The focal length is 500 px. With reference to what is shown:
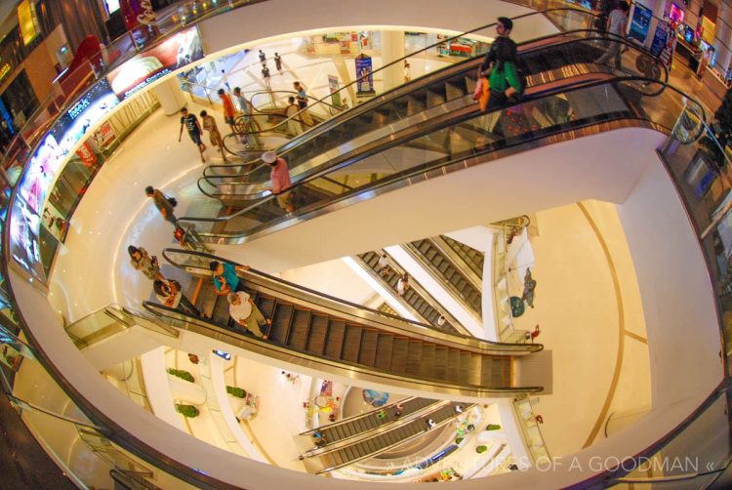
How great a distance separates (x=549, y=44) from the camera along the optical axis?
6848mm

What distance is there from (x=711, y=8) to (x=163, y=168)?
404 inches

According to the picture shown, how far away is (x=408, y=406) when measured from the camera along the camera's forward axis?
16094 mm

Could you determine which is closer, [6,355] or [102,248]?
[6,355]

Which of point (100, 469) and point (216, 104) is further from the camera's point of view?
point (216, 104)

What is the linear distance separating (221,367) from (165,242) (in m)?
4.20

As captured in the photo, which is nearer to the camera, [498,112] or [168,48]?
[498,112]

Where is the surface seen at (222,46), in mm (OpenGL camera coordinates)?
(-2680, 3698, -9305)

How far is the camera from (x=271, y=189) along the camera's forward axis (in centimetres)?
805

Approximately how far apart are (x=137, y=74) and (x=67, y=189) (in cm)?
272

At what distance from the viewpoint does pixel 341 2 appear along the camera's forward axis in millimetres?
9367

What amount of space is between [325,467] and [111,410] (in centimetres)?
1062

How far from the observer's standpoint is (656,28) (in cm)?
688

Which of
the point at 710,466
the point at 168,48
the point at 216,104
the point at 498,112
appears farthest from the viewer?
the point at 216,104

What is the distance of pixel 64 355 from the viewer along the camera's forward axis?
5.73m

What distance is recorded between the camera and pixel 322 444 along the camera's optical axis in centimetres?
1466

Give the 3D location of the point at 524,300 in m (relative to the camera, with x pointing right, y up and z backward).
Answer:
(3.11, -1.08, -9.79)

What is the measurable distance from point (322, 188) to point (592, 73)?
384 cm

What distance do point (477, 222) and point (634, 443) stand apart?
11.0 feet

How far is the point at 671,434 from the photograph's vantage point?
14.4 ft

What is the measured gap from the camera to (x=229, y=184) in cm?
897

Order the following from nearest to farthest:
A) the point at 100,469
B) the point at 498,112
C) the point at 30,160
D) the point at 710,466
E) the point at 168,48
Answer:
the point at 710,466
the point at 100,469
the point at 498,112
the point at 30,160
the point at 168,48

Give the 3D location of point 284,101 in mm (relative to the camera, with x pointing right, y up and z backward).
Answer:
(-1959, 3461, -12016)
